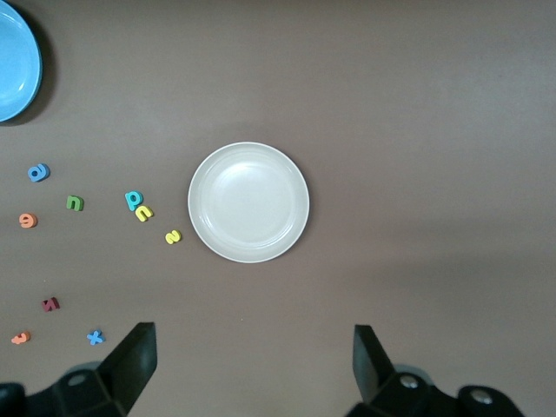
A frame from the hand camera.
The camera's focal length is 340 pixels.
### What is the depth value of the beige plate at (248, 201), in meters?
around 0.57 m

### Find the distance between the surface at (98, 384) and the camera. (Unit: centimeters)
around 11 cm

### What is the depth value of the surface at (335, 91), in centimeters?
around 54 cm

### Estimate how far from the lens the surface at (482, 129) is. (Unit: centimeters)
around 53 cm

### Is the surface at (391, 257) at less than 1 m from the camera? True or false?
true

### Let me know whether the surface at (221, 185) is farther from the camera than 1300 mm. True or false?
false

